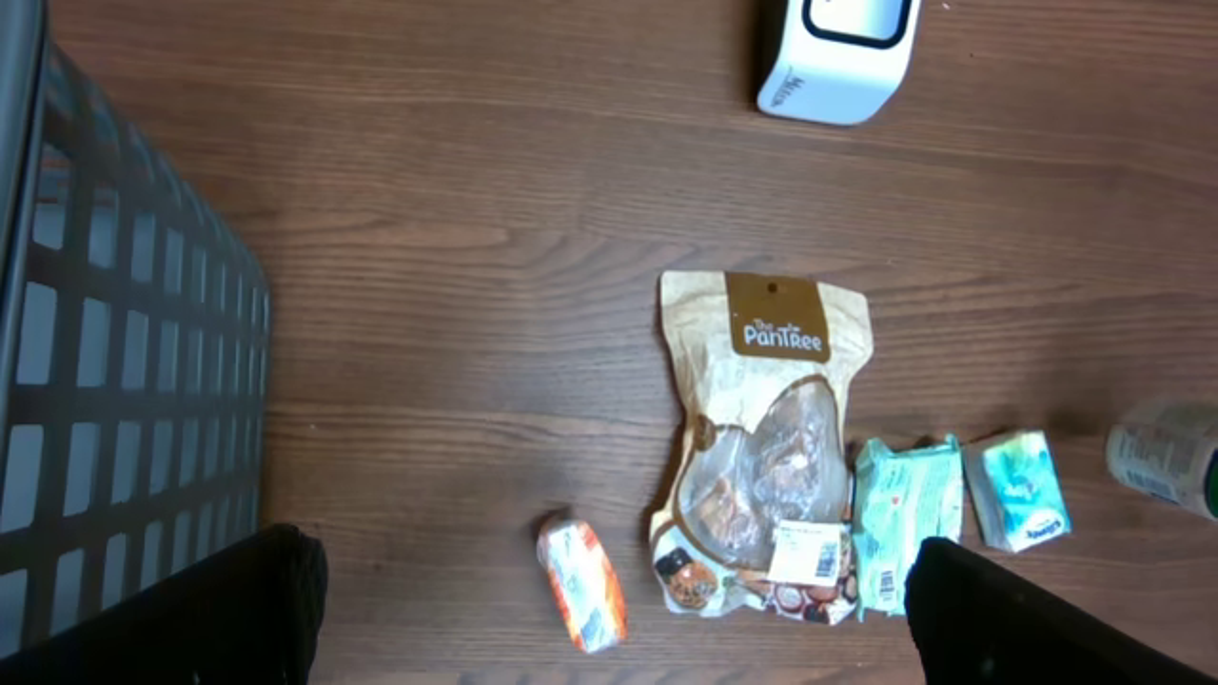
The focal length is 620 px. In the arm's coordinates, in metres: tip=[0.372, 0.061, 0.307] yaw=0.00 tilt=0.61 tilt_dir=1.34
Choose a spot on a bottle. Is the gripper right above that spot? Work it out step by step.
Bottle: pixel (1165, 436)
Spot straight below the gripper: (531, 456)
Gap right in the picture ≈ 0.384 m
Gap up in the picture ≈ 0.018 m
Picture right, in the arm's axes = (cos(yaw), sin(yaw)) = (cos(0.00), sin(0.00)) = (1.000, 0.000)
Picture up, in the arm's axes = (-sin(yaw), cos(yaw)) = (0.000, 1.000)
Move = gap right × picture right + gap up × picture up = 0.384 × (1.000, 0.000) + 0.018 × (0.000, 1.000) = (0.384, 0.018) m
Goal = tip + move = (0.372, 0.061) + (0.384, 0.018) = (0.756, 0.079) m
Distance to move = √(0.384² + 0.018²) = 0.384 m
Lined up (within 0.02 m)? 0.384 ≥ 0.02, so no
